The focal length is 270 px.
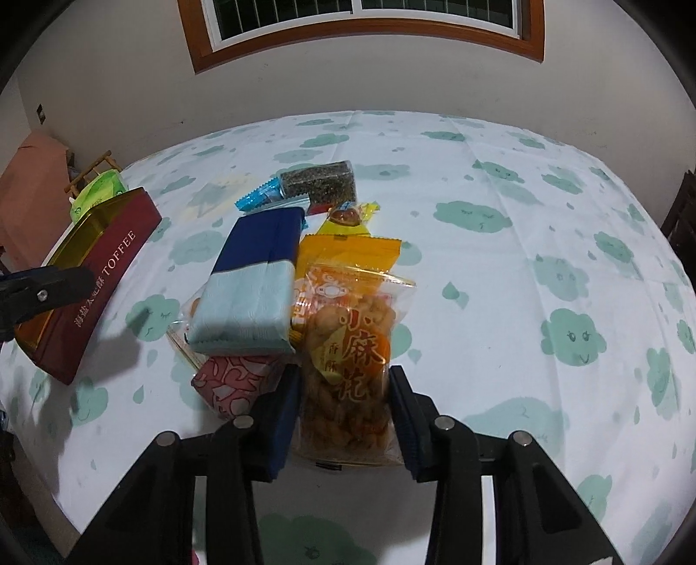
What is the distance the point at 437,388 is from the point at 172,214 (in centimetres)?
33.0

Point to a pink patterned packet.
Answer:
(235,380)

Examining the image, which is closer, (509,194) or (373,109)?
(509,194)

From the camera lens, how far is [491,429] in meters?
0.11

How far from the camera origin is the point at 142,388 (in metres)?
0.14

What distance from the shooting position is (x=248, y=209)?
20.6 cm

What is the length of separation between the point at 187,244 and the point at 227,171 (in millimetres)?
152

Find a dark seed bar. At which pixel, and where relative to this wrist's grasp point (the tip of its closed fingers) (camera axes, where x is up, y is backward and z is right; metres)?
(317, 187), offset (0.128, -0.073, -0.021)

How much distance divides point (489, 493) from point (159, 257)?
319 mm

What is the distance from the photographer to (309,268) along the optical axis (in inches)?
5.86

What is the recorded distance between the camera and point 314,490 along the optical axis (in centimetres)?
10.3

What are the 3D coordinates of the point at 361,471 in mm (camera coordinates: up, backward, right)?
(-81, -107, 9)

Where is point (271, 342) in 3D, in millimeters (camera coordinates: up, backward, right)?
(-18, -111, -31)

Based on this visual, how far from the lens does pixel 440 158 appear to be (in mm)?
274

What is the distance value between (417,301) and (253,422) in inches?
4.73

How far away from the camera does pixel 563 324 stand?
0.14m

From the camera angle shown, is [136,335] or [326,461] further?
[136,335]

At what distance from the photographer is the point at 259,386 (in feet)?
0.39

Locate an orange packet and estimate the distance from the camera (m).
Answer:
[348, 252], 0.157 m

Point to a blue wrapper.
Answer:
(261,197)

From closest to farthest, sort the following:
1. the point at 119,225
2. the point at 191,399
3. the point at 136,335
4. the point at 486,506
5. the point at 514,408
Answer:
the point at 486,506, the point at 514,408, the point at 191,399, the point at 136,335, the point at 119,225
